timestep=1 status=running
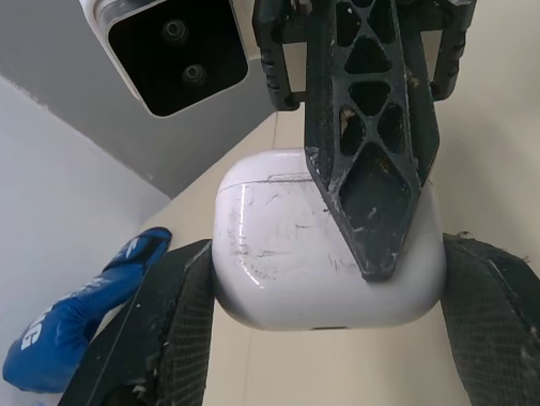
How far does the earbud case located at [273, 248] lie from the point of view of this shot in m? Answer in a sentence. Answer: The camera is 0.088 m from the earbud case located at [273, 248].
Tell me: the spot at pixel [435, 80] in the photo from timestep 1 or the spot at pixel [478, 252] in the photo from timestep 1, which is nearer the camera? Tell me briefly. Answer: The spot at pixel [478, 252] in the photo from timestep 1.
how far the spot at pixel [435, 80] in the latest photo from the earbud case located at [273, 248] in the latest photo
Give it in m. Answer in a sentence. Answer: I'd say 0.084 m.
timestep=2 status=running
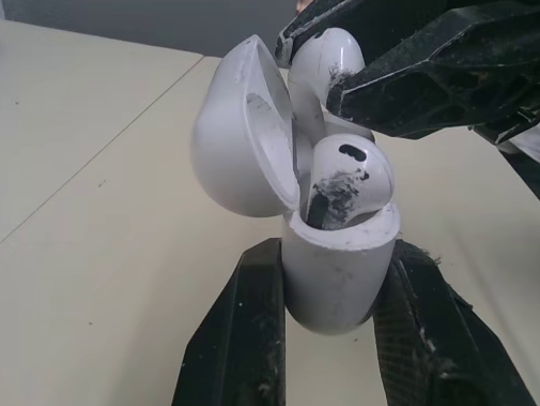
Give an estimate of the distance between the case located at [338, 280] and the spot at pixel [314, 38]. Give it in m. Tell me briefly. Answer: About 0.056 m, straight-line.
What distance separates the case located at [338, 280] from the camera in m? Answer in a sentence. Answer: Its depth is about 0.070 m.
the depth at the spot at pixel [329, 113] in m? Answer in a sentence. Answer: It's about 0.091 m away.
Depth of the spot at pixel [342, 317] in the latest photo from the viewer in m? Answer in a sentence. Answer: I'd estimate 0.076 m.
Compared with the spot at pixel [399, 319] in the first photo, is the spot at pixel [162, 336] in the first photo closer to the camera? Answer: yes
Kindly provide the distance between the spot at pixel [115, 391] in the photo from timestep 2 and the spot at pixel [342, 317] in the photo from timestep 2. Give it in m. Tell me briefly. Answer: Best guess: 0.144 m.
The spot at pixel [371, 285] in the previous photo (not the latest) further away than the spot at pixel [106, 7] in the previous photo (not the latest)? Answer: no
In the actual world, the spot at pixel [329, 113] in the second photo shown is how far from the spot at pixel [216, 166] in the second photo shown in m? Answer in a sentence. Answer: My estimate is 0.035 m.
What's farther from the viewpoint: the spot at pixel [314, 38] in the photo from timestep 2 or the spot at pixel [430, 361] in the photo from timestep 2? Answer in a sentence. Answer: The spot at pixel [314, 38] in the photo from timestep 2 is farther.
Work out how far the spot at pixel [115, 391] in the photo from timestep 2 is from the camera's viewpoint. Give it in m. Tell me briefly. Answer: 0.181 m, roughly.
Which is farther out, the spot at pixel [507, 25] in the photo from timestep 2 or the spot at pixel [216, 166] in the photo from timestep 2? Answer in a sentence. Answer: The more distant is the spot at pixel [507, 25] in the photo from timestep 2.
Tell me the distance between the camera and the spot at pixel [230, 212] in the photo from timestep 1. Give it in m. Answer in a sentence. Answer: I'd estimate 0.095 m.
